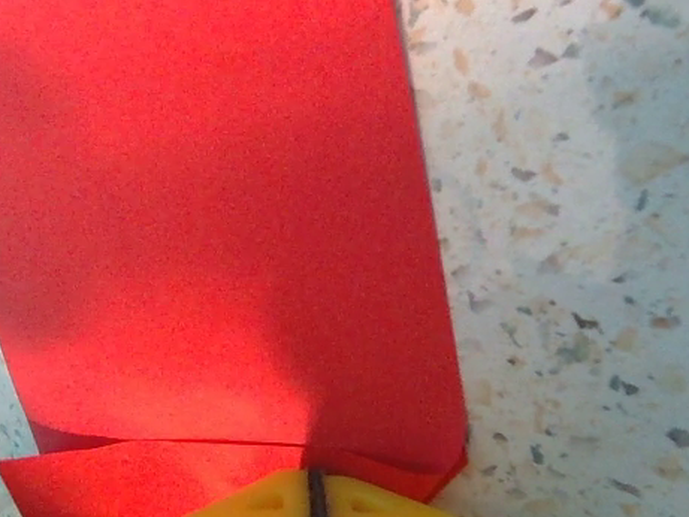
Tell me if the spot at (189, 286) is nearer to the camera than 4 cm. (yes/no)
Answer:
No.
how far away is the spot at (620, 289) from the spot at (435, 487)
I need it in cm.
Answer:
3.7
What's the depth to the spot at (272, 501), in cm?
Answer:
7.8
